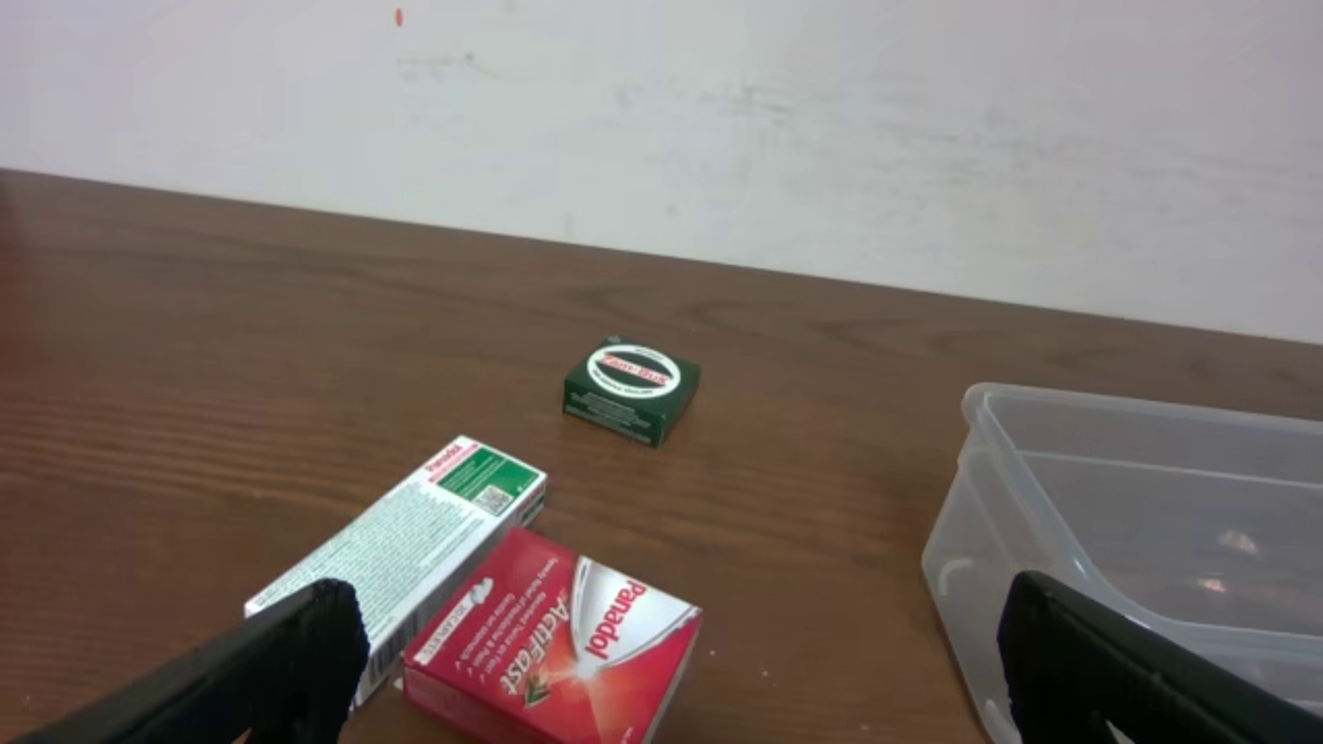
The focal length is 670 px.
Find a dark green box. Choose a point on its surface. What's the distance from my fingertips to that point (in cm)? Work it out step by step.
Where the fingertips would meet: at (659, 611), depth ~ 9.5 cm
Dark green box: at (631, 385), depth ~ 38.9 cm
Ahead = object depth - fingertip depth = 38.9 - 9.5 = 29.4 cm
Right of the fingertips ~ -1.9 cm
Down from the fingertips ~ -2.7 cm
Total distance = sqrt(ahead**2 + right**2 + down**2) = sqrt(29.4**2 + (-1.9)**2 + (-2.7)**2) = 29.6 cm
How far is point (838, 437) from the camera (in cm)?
41.7
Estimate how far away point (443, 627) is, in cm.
23.8
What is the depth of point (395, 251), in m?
0.548
